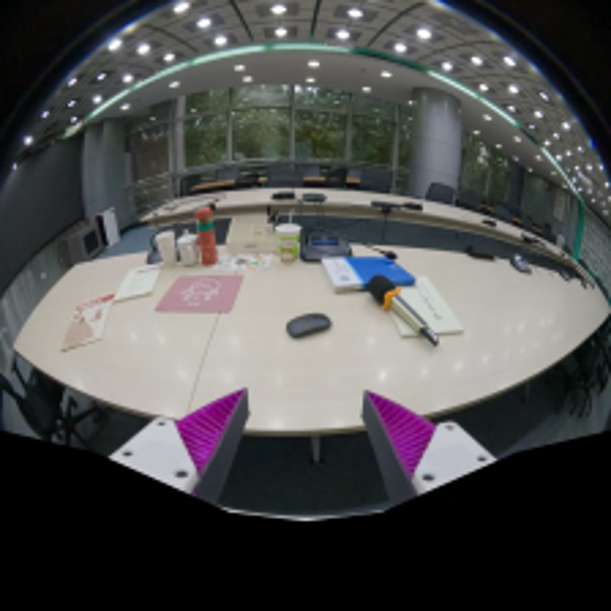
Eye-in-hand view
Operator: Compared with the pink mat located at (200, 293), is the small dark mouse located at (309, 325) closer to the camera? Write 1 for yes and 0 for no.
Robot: 1
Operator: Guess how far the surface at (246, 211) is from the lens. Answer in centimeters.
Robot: 187 centimeters
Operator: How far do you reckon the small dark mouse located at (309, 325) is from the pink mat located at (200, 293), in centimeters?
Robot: 38 centimeters
